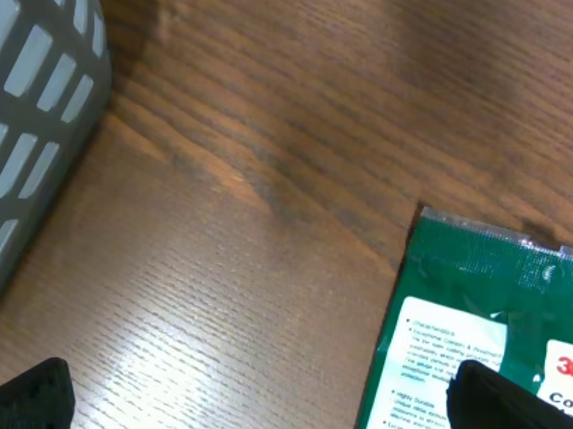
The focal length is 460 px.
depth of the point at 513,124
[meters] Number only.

0.239

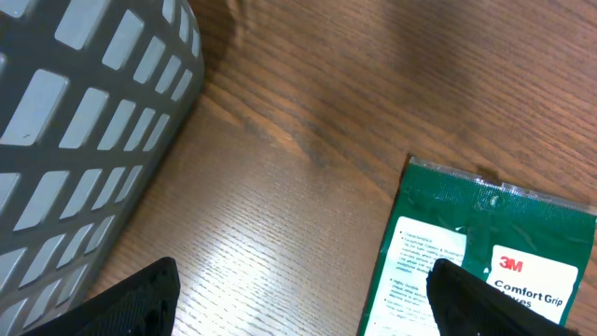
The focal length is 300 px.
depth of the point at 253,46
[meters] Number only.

0.239

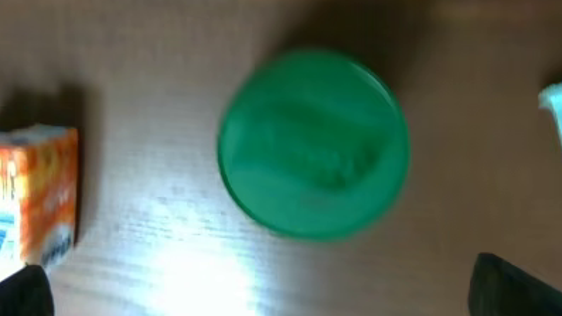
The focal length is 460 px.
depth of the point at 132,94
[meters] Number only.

0.238

